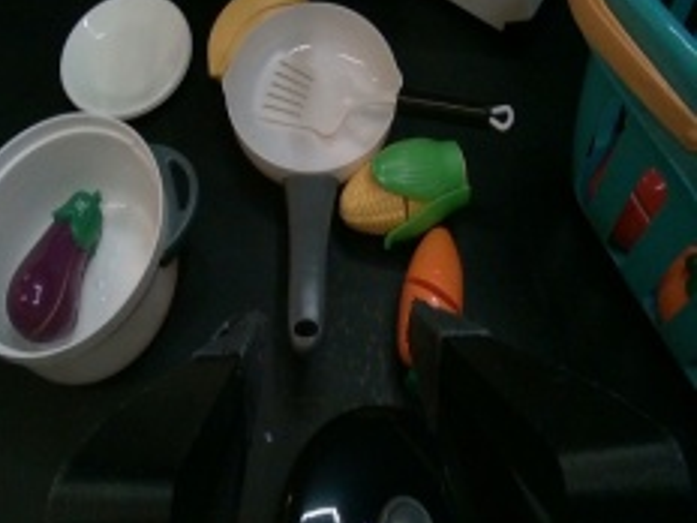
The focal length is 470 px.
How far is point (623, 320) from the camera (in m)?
0.288
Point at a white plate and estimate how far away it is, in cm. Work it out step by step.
Location: (124, 49)
Edge pixels: (61, 55), (190, 55)
Size in pixels = 190 - 61 = 129 px
Real size ≈ 10.4 cm
Depth = focal length * real size / size in pixels = 470 * 10.4 / 129 = 37.9 cm
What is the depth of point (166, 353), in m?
0.286
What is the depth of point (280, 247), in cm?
31.0
